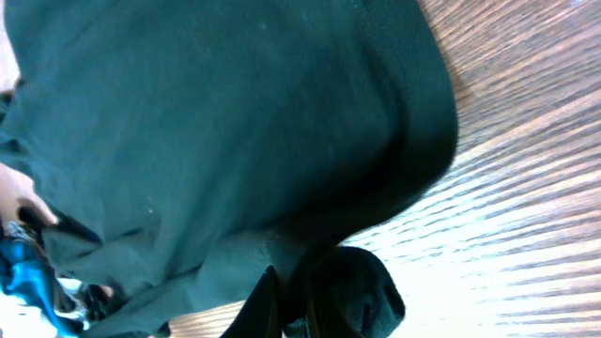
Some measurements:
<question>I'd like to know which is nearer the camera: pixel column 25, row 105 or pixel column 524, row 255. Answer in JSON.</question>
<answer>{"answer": "pixel column 524, row 255"}</answer>
